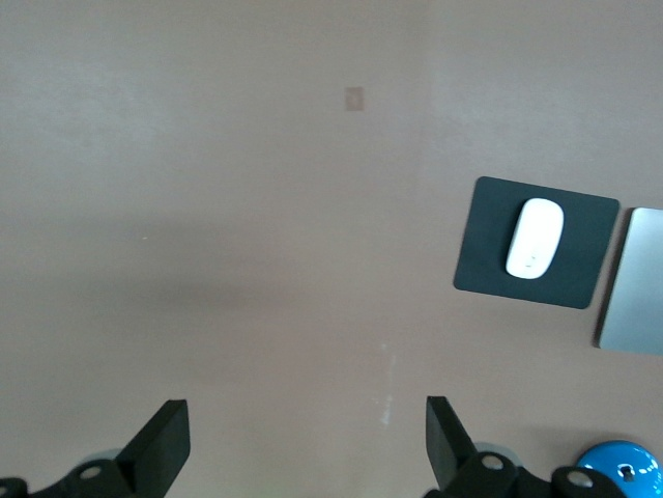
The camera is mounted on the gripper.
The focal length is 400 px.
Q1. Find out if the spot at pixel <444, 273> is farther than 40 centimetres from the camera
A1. yep

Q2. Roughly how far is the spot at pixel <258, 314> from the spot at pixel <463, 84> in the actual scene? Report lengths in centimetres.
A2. ~42.2 centimetres

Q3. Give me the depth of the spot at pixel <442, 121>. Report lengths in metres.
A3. ~0.531 metres

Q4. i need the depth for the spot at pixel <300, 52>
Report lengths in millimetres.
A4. ~514 millimetres

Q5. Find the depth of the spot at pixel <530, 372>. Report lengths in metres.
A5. ~0.602 metres

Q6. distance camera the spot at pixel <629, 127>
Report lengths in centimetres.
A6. ~53.1 centimetres

